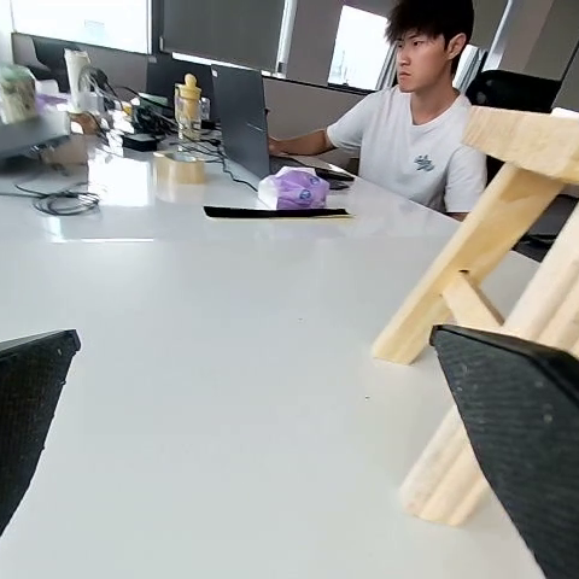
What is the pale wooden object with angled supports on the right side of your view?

A small wooden stool.

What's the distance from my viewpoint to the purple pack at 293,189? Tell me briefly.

71.8 centimeters.

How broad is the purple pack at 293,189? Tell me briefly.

Probably around 8.1 centimeters.

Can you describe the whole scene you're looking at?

I'm looking across a glossy white table in what looks like an office, with my two dark gripper fingers at the lower edges. A person is using a laptop on the far side, and cables, a roll of tape, a yellow bottle and other items are spread over the table. Bright windows with dark blinds are in the background.

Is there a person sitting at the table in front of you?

Yes, someone in a white T-shirt is sitting at the table.

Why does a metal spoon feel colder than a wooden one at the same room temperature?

Metal conducts heat away from your hand faster than wood does.

